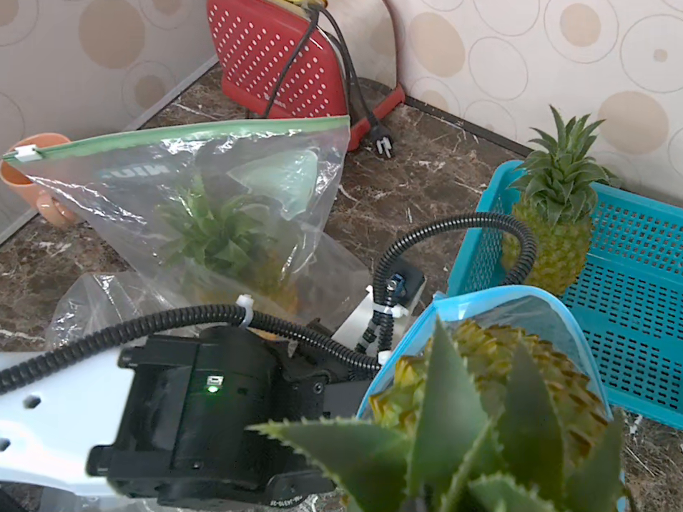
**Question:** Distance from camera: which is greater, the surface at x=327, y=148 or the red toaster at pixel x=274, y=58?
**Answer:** the red toaster at pixel x=274, y=58

